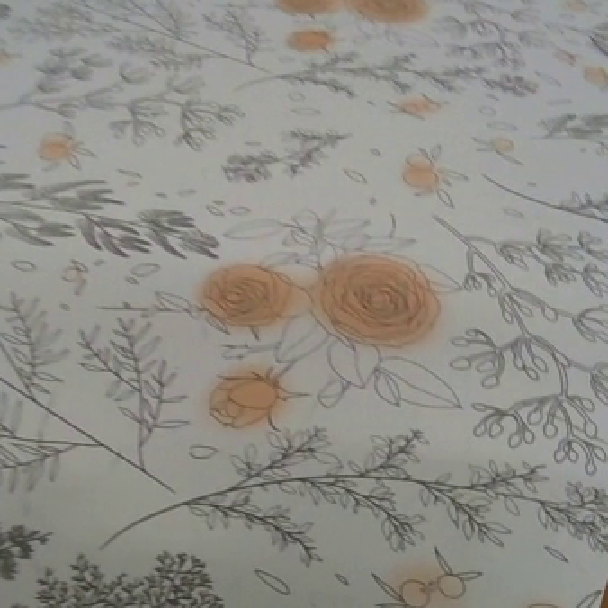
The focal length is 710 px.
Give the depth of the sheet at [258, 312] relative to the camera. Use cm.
Approx. 22.1 cm.

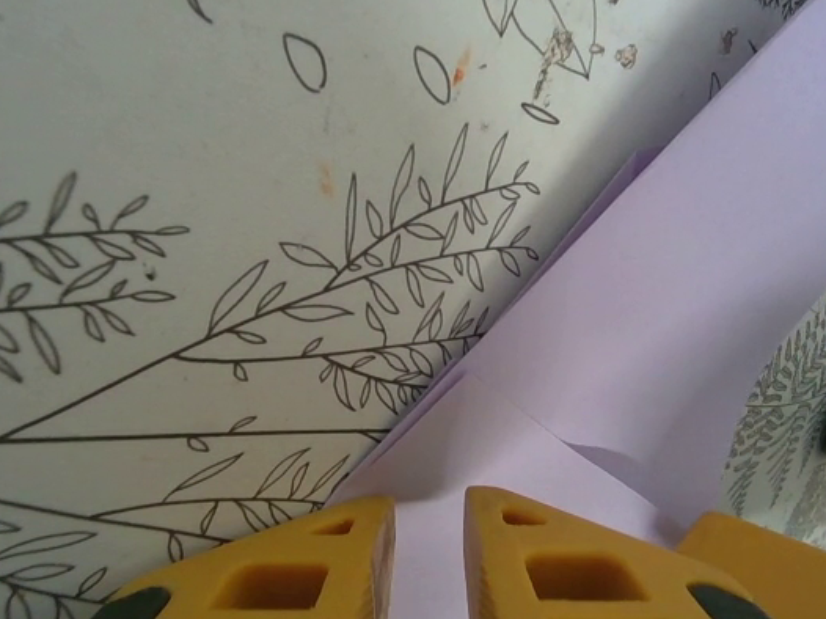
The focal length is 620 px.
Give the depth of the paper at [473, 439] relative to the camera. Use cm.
Approx. 9.6 cm.

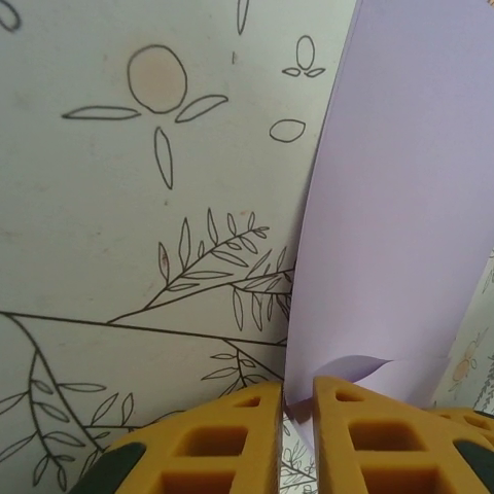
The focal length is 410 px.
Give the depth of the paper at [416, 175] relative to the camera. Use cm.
Approx. 10.9 cm.

